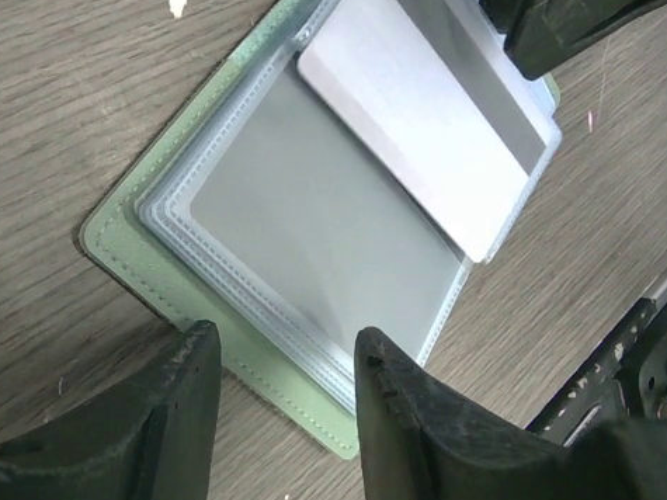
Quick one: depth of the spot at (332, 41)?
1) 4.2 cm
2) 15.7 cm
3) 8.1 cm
2
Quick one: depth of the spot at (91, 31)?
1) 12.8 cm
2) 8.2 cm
1
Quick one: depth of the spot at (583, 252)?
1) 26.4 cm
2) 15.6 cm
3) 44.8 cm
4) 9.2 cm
1
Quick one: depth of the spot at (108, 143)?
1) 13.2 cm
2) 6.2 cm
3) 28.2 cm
1
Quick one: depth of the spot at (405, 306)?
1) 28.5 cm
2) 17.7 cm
2
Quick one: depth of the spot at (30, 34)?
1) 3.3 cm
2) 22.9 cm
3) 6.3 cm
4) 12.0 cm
4
